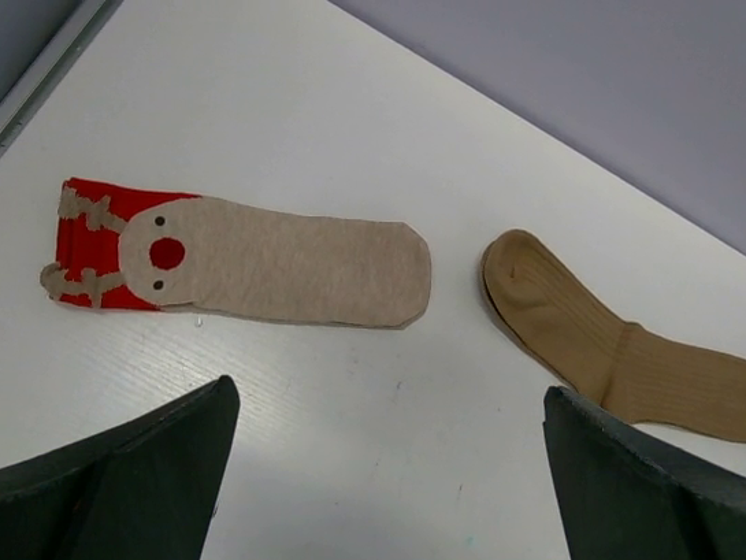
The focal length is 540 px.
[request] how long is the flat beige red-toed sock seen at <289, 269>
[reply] Approx. 244 mm
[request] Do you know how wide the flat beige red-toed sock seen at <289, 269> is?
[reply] Approx. 77 mm
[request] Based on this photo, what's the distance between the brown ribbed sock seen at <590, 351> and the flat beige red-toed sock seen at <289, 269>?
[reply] Approx. 243 mm
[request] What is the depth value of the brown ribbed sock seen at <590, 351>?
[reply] Approx. 429 mm
